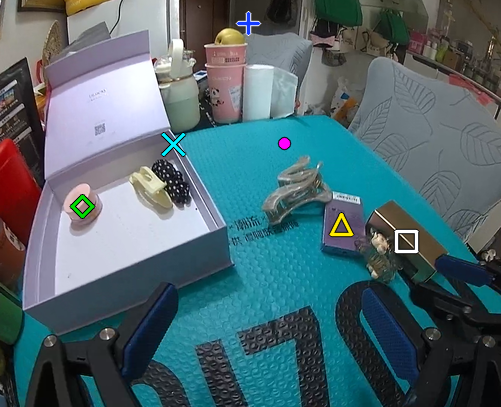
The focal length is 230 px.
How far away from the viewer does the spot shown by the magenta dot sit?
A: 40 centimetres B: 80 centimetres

A

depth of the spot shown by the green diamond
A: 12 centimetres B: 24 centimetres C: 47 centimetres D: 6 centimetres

B

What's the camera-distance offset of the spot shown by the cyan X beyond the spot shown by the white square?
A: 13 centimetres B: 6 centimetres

A

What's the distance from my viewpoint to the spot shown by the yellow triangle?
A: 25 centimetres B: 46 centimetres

A

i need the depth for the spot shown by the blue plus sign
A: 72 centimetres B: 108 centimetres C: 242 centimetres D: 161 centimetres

C

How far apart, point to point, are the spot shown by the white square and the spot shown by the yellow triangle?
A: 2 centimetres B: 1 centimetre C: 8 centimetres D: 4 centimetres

C

